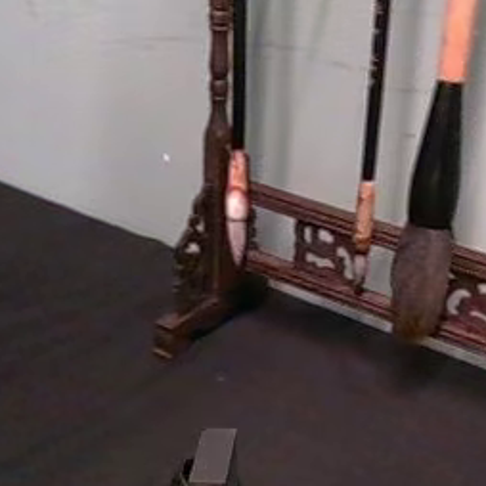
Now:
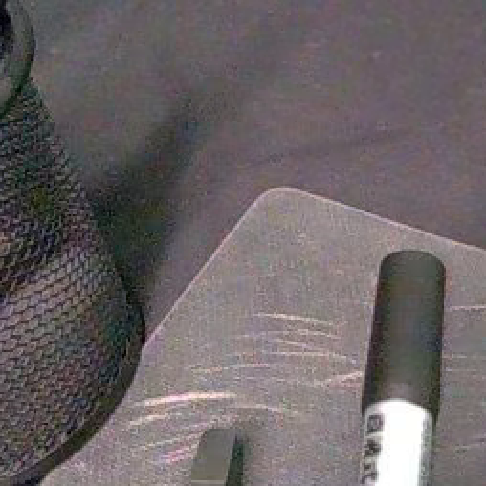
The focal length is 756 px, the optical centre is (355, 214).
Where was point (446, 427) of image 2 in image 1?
out of view
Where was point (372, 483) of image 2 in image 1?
out of view
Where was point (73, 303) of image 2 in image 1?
out of view
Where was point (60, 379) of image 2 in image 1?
out of view
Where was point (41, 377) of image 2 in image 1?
out of view
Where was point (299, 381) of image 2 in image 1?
out of view
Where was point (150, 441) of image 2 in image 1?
out of view
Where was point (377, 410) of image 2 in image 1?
out of view
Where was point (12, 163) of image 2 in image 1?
out of view
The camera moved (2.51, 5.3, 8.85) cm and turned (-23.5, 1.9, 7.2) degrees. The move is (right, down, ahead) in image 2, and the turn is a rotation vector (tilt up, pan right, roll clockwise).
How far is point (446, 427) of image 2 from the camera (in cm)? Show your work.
Same point in image 1: out of view, so can't triangulate
Depth ≈ 19.2 cm
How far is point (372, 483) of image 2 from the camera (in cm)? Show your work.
Same point in image 1: out of view, so can't triangulate
Depth ≈ 16.7 cm
